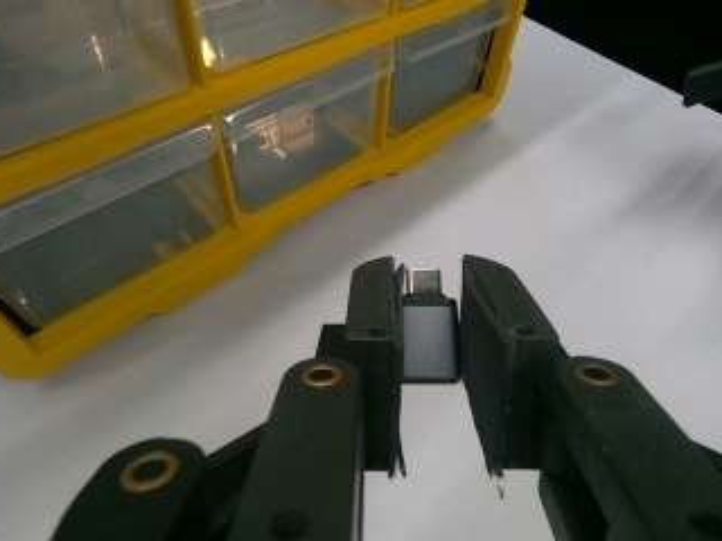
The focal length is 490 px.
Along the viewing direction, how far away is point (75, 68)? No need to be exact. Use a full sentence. The camera sees point (75, 68) at a depth of 7 inches.
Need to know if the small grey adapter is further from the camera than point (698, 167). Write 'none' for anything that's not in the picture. No
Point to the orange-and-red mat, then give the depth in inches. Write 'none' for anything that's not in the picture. none
